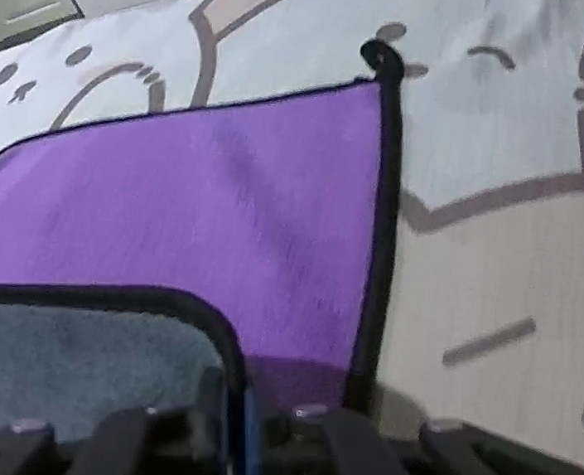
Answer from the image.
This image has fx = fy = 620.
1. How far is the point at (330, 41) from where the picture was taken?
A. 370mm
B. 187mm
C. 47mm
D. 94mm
A
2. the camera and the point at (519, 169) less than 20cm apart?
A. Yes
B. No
B
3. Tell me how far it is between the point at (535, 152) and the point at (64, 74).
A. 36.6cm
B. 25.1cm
A
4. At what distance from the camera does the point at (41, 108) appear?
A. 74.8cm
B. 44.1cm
B
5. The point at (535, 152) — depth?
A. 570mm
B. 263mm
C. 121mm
B
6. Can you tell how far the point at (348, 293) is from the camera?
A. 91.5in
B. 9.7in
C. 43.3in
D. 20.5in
B
